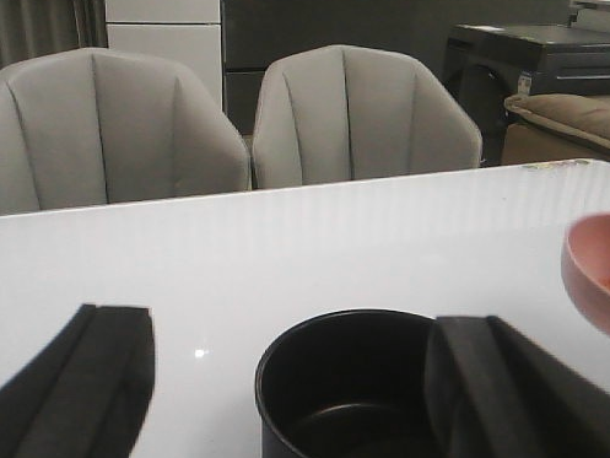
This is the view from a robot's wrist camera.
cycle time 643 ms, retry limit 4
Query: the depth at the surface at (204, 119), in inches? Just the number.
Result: 42.9
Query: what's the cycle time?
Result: 643 ms
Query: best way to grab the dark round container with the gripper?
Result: Pinch its rim, one finger inside
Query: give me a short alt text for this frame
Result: Black container on a white table
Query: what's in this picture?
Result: A round black container sits on a white table with a pink object at the right edge, and two padded light-coloured chairs stand behind the table.
